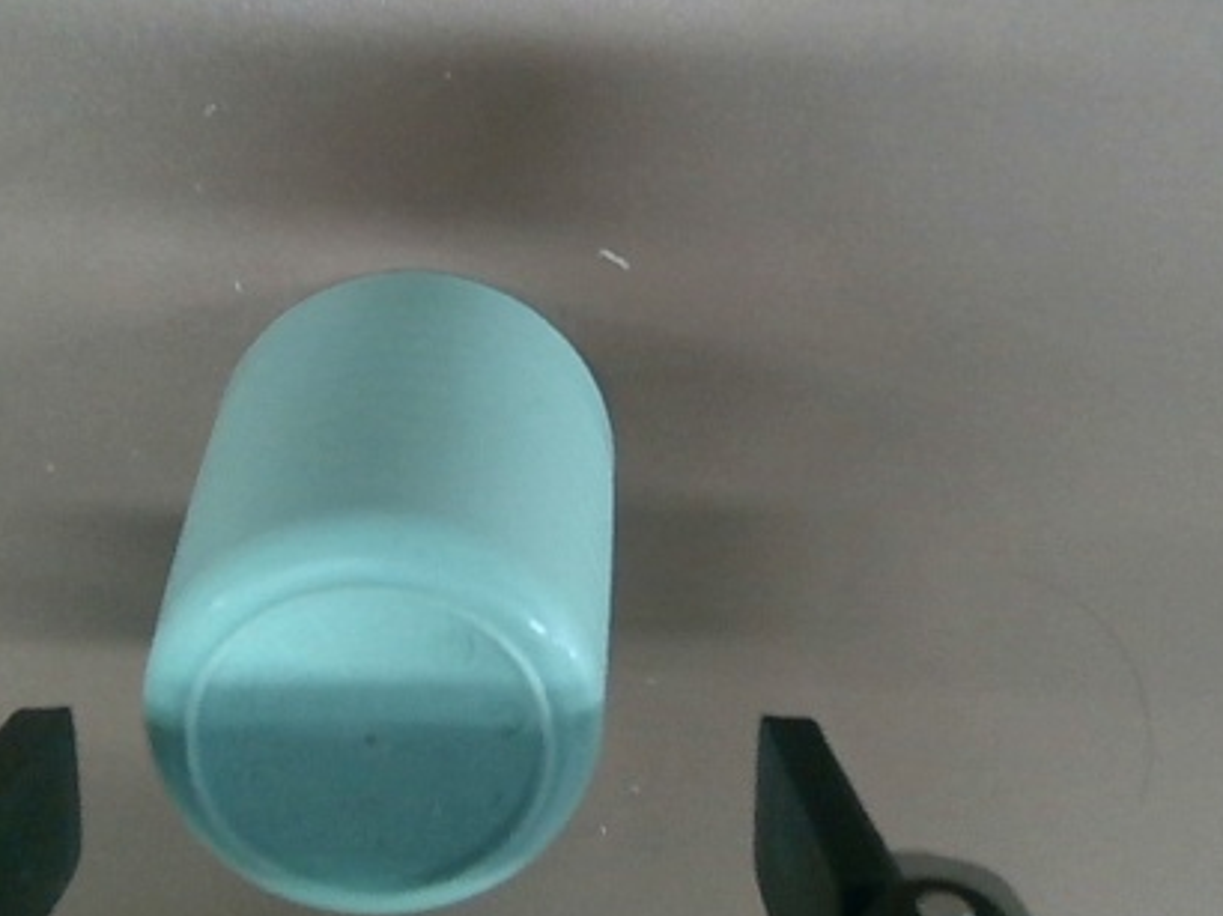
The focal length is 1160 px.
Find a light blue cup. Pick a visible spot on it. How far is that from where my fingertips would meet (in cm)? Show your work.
Where the fingertips would meet: pixel (429, 744), depth ≈ 16.4 cm
Light blue cup: pixel (374, 669), depth ≈ 13.3 cm
Forward = object depth - fingertip depth = 13.3 - 16.4 = -3.1 cm
Right of the fingertips ≈ -0.4 cm
Down from the fingertips ≈ -2.0 cm
Total distance = sqrt(forward^2 + right^2 + down^2) = sqrt((-3.1)^2 + (-0.4)^2 + (-2.0)^2) = 3.7 cm
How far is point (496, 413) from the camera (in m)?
0.168
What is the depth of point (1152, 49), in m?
0.195
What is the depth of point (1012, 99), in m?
0.197
